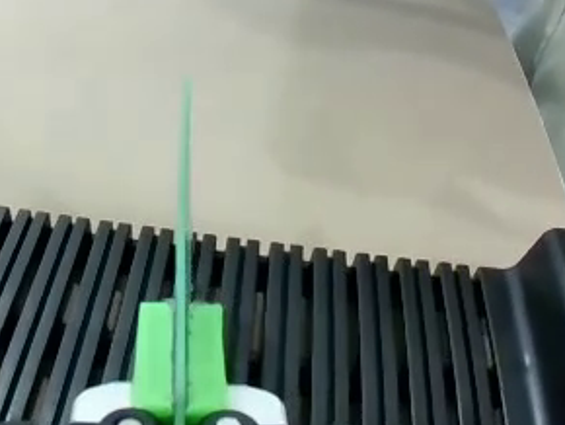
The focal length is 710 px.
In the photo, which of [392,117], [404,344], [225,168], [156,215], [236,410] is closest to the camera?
[236,410]

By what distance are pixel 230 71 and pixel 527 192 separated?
16.9cm

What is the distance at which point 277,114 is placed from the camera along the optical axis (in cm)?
34.9

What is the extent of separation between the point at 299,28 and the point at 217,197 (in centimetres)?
16.4

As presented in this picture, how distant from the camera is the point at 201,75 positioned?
1.200ft

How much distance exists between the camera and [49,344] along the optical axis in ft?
0.69

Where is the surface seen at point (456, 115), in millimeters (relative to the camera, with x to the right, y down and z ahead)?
(96, -51, 370)

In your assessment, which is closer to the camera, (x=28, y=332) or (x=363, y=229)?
(x=28, y=332)

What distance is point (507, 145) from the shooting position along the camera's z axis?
0.36 meters

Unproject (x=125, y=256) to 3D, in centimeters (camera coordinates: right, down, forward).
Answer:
(-5.6, 1.6, 24.4)

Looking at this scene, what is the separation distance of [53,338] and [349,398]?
0.316ft

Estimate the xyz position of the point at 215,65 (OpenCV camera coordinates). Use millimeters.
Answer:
(-36, -81, 376)

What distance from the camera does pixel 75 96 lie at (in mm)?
339

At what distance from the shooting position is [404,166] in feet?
1.09

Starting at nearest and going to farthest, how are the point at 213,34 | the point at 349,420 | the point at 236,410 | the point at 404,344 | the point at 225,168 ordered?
the point at 236,410, the point at 349,420, the point at 404,344, the point at 225,168, the point at 213,34

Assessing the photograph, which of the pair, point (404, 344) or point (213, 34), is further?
point (213, 34)

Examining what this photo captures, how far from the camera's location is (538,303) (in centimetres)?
23.7

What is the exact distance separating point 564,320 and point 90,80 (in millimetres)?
258

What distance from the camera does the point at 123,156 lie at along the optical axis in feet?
1.02

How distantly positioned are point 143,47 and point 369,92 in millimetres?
129

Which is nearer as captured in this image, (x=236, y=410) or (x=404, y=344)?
(x=236, y=410)

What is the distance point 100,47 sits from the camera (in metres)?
0.38

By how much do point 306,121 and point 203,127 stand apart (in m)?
0.05
